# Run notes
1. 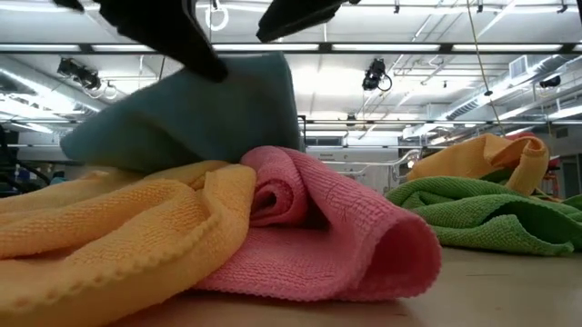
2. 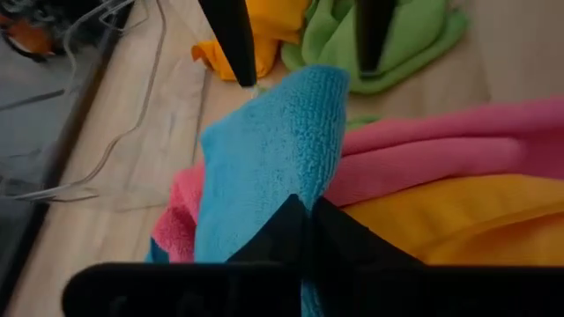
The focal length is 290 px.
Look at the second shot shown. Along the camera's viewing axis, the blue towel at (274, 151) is 5.1 inches out.
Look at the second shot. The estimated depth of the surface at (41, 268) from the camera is 14.2 inches.
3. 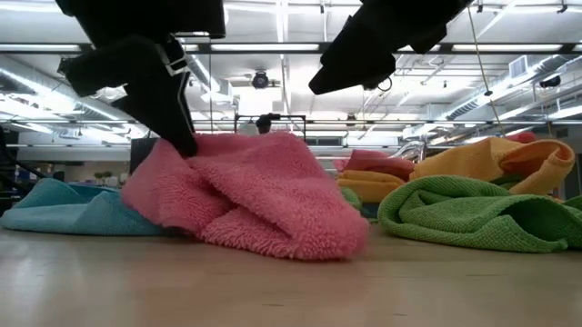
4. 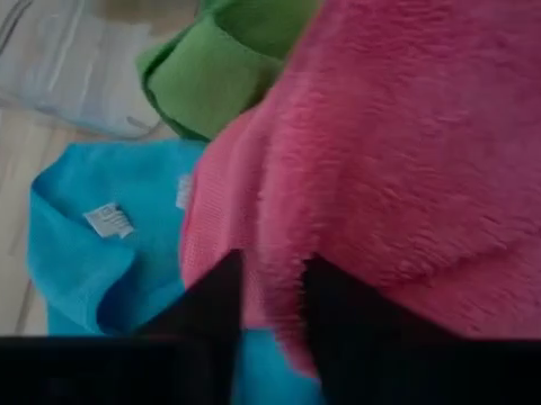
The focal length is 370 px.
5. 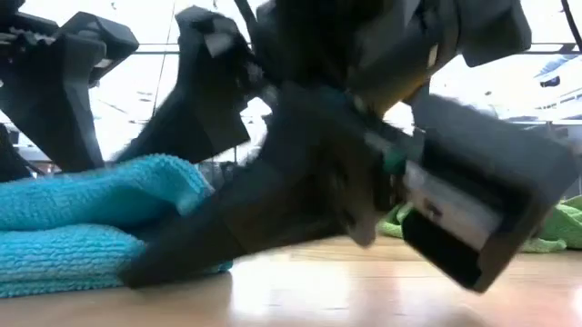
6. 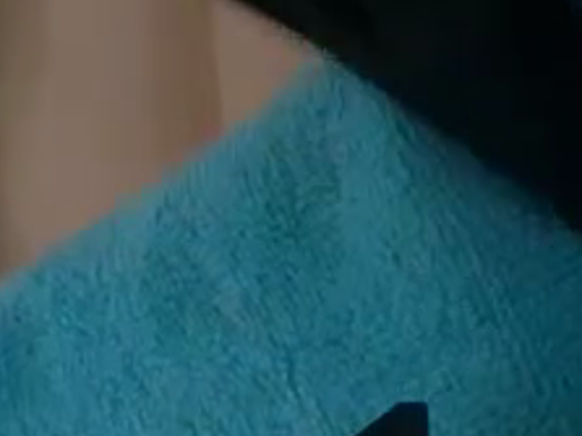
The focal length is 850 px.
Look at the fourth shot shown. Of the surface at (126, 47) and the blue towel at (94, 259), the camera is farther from the surface at (126, 47).
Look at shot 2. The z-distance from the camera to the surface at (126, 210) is 13.3 inches.
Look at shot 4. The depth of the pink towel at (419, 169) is 4.2 inches.
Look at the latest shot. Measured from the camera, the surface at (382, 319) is 4.8 inches away.
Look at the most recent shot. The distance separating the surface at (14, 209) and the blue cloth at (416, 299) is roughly 4.6 inches.
